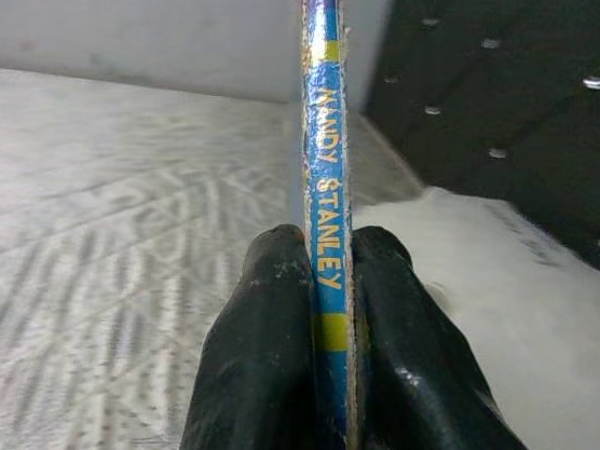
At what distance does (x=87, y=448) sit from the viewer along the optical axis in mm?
419

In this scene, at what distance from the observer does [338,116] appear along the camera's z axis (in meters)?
0.095

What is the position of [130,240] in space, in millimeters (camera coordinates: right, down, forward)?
(-268, 24, 687)

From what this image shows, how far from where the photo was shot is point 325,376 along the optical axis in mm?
71

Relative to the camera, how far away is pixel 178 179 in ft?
2.861

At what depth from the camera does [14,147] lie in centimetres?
85.5

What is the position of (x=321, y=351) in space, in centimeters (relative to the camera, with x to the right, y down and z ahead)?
(0.3, 2.1, 7.2)

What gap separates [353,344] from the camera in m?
0.072

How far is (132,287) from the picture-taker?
0.603 meters

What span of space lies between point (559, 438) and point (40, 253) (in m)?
0.660

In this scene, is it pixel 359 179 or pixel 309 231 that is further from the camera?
pixel 359 179

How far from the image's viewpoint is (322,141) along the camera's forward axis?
9.3 centimetres

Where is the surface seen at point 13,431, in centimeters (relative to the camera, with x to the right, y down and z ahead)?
(-27.6, 19.8, 41.8)

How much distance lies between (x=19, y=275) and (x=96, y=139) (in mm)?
446

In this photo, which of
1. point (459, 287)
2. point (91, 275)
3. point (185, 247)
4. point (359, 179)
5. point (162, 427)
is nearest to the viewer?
point (162, 427)

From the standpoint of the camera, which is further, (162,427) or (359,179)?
(359,179)

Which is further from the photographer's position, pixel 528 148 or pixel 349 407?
pixel 528 148

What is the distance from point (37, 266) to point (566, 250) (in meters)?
0.720

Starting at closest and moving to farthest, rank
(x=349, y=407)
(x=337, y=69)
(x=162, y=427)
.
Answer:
(x=349, y=407) → (x=337, y=69) → (x=162, y=427)

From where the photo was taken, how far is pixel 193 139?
1036 millimetres

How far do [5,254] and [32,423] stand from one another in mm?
283

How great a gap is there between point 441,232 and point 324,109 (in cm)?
54.5

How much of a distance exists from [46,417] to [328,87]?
1.576ft
